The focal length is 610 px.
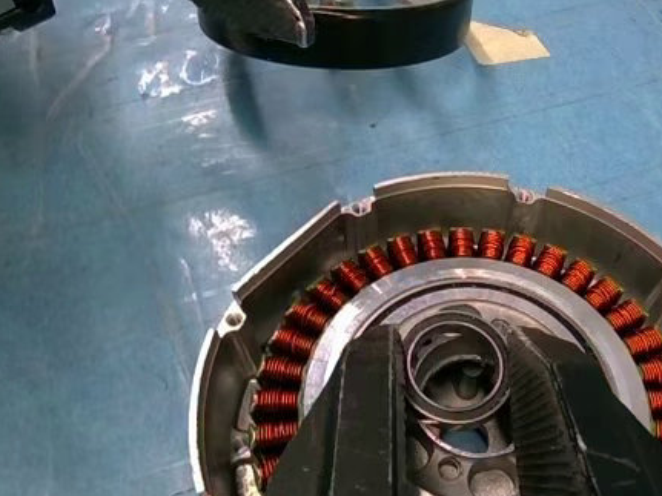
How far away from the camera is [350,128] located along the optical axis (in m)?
0.181

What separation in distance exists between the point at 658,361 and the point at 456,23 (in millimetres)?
105

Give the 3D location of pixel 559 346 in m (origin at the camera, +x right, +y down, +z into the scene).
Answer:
(0.034, 0.015, 0.086)

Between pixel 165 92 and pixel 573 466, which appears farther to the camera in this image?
pixel 165 92

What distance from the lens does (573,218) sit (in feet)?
0.390

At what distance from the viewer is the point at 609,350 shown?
0.343 feet

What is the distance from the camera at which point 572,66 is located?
0.628ft

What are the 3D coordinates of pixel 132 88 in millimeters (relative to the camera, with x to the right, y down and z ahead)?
(-62, -50, 199)

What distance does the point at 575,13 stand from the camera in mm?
208

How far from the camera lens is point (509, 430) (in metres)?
0.097

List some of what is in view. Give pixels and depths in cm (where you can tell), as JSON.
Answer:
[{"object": "spoked rotor", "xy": [338, 6]}, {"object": "blue sheet", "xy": [83, 220], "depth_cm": 16.8}]

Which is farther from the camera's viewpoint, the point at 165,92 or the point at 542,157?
the point at 165,92

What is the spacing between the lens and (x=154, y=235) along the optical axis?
163mm

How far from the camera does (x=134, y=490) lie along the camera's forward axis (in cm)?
12.6

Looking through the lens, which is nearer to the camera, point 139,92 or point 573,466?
point 573,466

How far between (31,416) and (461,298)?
9.8cm

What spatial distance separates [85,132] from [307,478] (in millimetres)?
153

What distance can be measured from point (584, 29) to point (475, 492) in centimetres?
17.0
